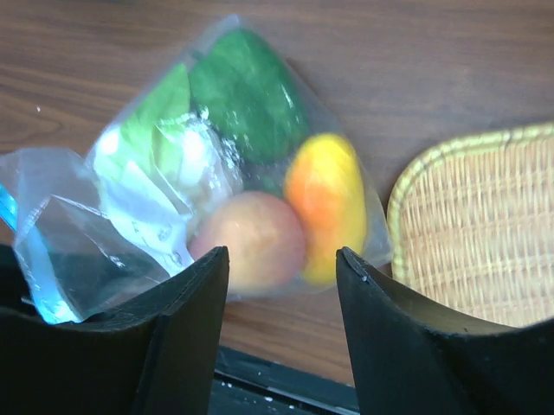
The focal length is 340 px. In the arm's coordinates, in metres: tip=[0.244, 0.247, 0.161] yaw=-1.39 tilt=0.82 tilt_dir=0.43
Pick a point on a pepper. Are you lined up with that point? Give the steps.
Pepper: at (272, 107)
Spot straight below the gripper: (326, 219)
Gap right in the image ≈ -0.031 m
Gap up in the image ≈ 0.083 m
Image right, in the arm's axes = (cos(yaw), sin(yaw)) = (cos(-1.39), sin(-1.39)) = (0.180, -0.984)
Image up, in the arm's axes = (-sin(yaw), cos(yaw)) = (0.984, 0.180)
Move = gap right × image right + gap up × image up = -0.031 × (0.180, -0.984) + 0.083 × (0.984, 0.180) = (0.076, 0.045) m
Goal = tip + move = (0.244, 0.247) + (0.076, 0.045) = (0.320, 0.292) m
Distance to move = √(0.076² + 0.045²) = 0.088 m
Lined up (within 0.02 m)? 0.088 ≥ 0.02, so no
